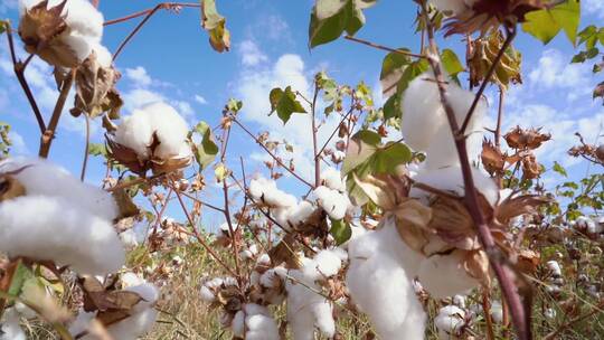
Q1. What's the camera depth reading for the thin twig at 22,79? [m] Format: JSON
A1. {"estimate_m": 0.646}

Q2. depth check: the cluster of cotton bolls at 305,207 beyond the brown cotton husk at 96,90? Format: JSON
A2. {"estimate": true}

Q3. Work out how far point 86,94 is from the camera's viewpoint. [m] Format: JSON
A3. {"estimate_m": 0.668}

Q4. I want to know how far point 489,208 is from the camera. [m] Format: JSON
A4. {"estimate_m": 0.517}

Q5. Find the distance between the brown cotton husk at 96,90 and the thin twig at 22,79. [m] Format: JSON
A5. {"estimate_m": 0.059}

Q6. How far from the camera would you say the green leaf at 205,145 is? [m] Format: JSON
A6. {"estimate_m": 0.930}

